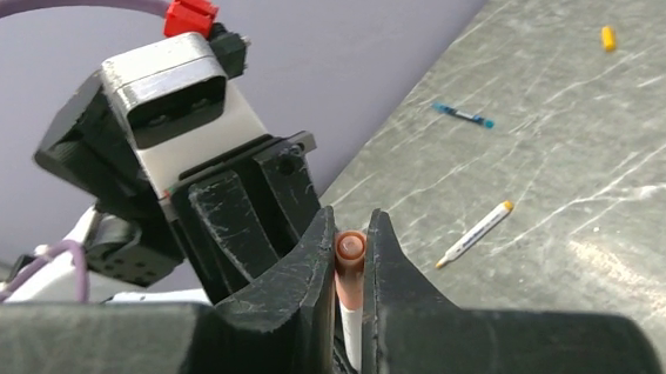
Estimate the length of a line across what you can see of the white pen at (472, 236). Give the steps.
Real size ≈ 11.4 cm
Endpoints: (436, 267), (511, 203)
Size in the image = √((511 − 436)² + (267 − 203)²) = 99 px
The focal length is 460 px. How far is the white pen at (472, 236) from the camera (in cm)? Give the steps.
Distance = focal length × real size ÷ size in the image = 460 × 11.4 ÷ 99 = 53.0 cm
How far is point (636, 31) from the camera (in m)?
0.543
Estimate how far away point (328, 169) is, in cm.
77.7
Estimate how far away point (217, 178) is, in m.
0.202
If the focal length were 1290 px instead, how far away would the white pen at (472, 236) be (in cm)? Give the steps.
Distance = focal length × real size ÷ size in the image = 1290 × 11.4 ÷ 99 = 148.5 cm
